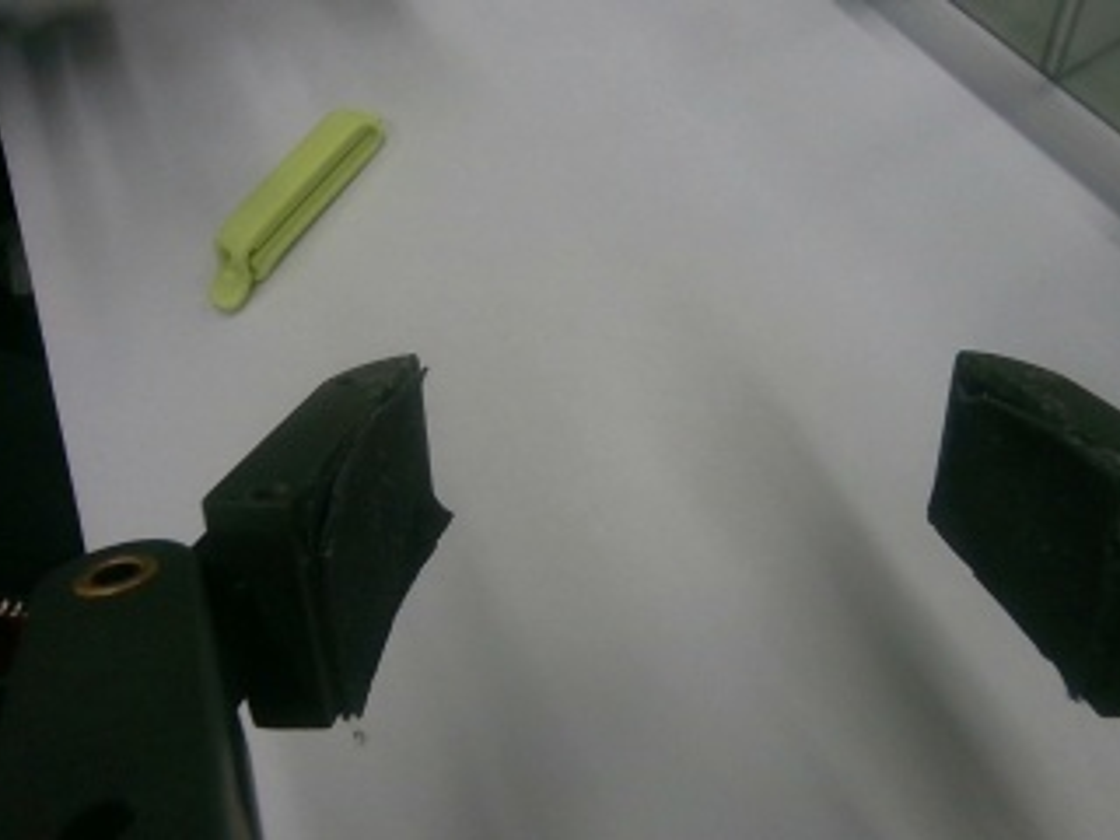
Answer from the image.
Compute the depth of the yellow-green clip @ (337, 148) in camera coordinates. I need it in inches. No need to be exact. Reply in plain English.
The range from the camera to the yellow-green clip @ (337, 148) is 8in.

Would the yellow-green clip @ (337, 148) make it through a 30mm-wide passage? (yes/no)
yes

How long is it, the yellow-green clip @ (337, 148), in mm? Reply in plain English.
The actual length of the yellow-green clip @ (337, 148) is close to 64mm.

